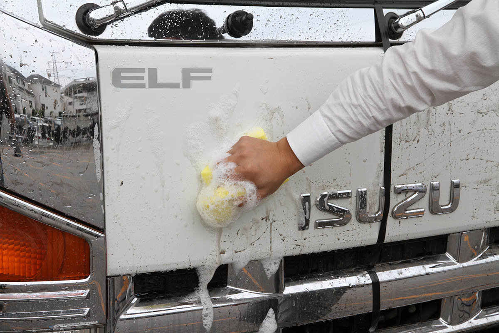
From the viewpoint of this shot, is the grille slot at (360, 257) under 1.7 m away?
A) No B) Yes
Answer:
B
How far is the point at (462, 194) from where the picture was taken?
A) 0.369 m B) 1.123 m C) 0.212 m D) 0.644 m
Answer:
B
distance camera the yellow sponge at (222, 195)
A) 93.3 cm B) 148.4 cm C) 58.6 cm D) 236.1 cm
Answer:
A
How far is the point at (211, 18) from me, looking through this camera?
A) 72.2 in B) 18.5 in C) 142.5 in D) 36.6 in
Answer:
D
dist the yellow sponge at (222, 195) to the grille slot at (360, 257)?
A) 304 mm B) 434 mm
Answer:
A
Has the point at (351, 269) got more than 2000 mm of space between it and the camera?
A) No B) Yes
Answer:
A
